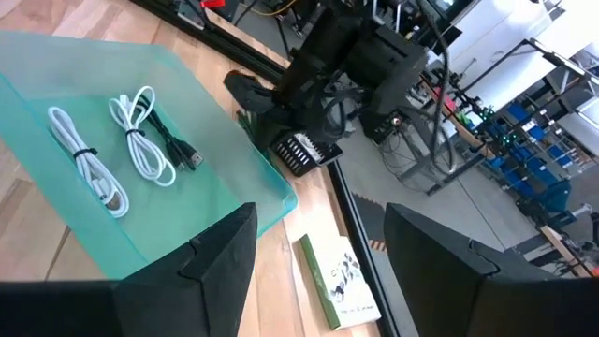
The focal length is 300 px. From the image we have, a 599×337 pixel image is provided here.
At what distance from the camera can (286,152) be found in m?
0.49

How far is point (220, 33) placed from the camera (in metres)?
0.62

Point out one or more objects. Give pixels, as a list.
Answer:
- short dark cable (178, 147)

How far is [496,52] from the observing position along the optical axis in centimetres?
368.8

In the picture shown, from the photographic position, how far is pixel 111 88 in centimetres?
35.0

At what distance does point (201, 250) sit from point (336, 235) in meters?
0.42

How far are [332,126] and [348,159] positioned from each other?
2.49 m

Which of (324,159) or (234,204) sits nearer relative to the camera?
(234,204)

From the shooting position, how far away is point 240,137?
1.201ft

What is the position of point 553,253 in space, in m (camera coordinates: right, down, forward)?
(2.099, 0.716, 2.479)

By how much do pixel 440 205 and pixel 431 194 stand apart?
0.16m

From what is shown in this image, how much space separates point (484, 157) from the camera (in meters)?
3.22

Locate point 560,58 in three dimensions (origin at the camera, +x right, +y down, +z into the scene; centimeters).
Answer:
(294.0, -120.3, 338.6)

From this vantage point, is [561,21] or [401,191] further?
[561,21]

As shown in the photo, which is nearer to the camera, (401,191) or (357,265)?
(357,265)

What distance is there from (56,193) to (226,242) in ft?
0.77

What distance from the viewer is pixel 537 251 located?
249.2cm

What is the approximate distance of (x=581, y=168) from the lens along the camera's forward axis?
421.4 cm
